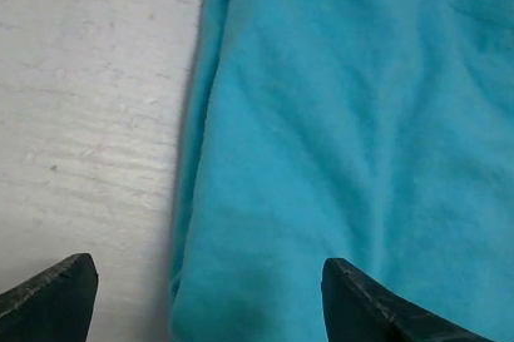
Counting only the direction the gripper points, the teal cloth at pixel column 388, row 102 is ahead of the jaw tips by 7 cm.
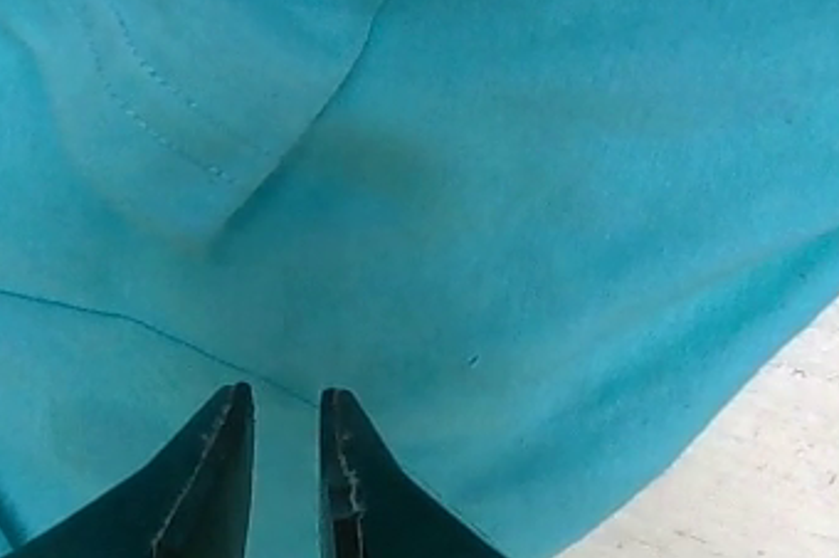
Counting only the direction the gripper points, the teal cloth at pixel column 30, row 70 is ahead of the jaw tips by 4 cm.
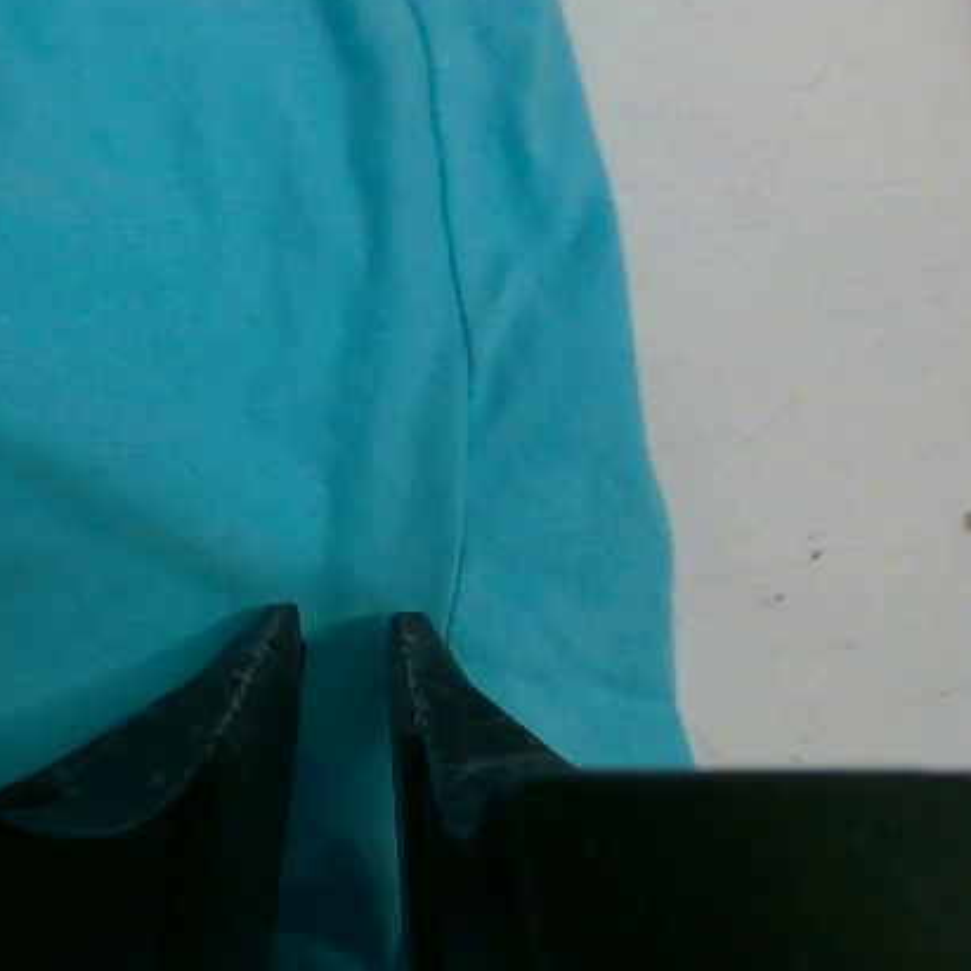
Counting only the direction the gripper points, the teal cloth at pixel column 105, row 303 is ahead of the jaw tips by 3 cm.
